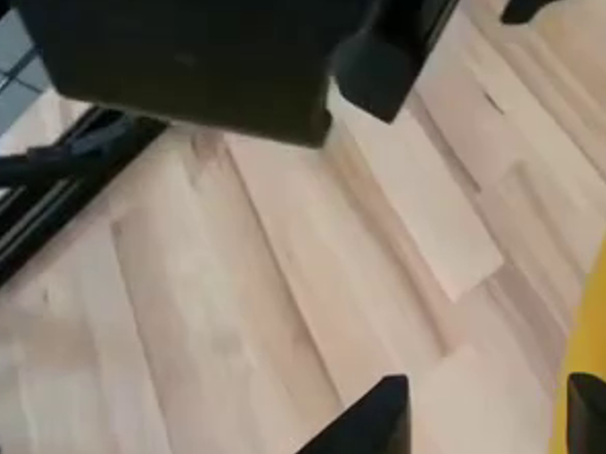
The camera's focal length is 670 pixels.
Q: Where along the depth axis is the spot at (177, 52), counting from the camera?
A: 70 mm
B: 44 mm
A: A: 70 mm
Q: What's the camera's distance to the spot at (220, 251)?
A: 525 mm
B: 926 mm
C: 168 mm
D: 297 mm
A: A: 525 mm
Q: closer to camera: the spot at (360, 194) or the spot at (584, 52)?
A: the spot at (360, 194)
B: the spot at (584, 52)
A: B: the spot at (584, 52)
